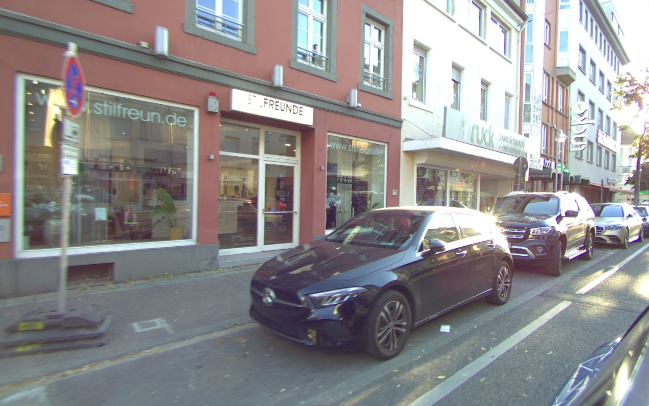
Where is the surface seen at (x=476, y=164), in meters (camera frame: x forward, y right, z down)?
(12.58, 5.86, -1.25)

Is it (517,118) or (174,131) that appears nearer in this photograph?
(174,131)

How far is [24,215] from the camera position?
4784mm

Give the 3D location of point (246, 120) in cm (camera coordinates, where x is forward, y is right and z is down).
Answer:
(757, -165, -169)

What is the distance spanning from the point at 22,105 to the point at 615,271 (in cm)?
1118

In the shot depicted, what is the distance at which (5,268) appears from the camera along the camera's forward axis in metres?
4.58

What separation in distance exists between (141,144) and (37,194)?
2737 mm

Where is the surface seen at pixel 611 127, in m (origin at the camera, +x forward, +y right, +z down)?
(31.48, 27.38, -6.48)

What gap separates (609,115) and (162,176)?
37028 millimetres

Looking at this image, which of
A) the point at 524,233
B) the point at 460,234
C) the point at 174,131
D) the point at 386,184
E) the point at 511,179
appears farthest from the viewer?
the point at 511,179

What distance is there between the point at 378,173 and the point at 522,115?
10.8 metres

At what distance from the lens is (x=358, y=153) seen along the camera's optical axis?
11249mm

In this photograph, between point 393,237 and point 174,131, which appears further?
point 174,131

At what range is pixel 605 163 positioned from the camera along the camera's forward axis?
2924cm

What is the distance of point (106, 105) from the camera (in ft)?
20.0

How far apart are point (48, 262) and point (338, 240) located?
4213 mm

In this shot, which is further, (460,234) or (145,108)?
(145,108)

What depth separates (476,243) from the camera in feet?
14.4

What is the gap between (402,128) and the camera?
409 inches

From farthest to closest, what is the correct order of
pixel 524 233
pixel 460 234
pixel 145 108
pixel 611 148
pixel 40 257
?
pixel 611 148, pixel 524 233, pixel 145 108, pixel 40 257, pixel 460 234

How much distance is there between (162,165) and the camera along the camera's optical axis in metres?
10.7

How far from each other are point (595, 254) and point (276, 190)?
1050cm

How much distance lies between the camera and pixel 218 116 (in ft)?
21.5
